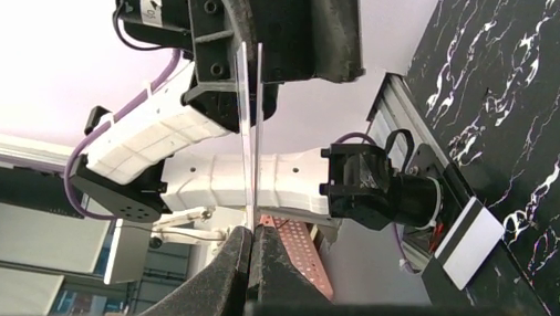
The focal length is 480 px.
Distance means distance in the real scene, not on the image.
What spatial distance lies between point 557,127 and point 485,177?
0.100 meters

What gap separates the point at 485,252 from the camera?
472 millimetres

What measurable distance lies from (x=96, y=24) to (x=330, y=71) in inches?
24.44

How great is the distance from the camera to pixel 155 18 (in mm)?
317

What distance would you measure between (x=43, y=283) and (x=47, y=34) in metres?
2.766

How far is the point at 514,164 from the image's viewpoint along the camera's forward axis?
464 mm

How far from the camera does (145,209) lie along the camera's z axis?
1.778 ft

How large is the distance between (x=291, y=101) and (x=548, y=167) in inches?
19.25

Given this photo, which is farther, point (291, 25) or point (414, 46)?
point (414, 46)

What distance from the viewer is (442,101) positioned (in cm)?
63.3

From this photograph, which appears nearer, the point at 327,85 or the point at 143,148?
the point at 143,148

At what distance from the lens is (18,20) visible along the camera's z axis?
2.362ft

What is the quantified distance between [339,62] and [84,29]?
2.123 ft

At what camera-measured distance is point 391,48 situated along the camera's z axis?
2.623 feet

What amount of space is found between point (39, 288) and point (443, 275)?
308.7 cm

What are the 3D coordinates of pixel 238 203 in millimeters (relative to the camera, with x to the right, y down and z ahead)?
(-48, 53, 550)

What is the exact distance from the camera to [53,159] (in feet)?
2.723

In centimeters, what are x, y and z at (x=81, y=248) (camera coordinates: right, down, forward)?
(-138.6, 63.0, 331.0)

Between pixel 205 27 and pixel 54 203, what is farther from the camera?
pixel 54 203

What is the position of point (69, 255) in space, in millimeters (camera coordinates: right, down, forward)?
(-1439, 669, 3234)

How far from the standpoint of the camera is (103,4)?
0.715 meters

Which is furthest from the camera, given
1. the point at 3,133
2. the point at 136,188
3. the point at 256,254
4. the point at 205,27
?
the point at 3,133

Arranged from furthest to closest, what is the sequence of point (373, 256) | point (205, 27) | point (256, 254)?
point (373, 256) → point (205, 27) → point (256, 254)
